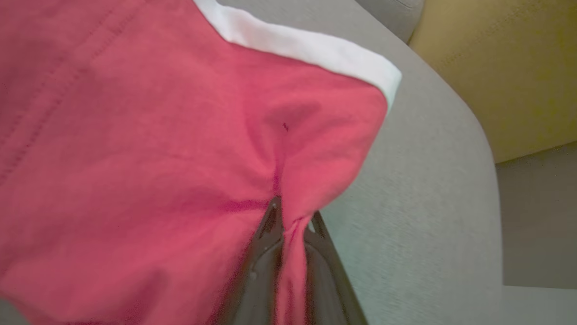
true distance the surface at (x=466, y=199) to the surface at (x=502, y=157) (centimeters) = 36.0
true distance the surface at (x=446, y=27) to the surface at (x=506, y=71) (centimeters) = 12.1
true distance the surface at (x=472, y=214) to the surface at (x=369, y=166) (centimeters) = 14.5
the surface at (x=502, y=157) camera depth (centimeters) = 48.5
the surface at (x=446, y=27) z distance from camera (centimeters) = 41.0
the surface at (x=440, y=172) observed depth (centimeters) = 23.1
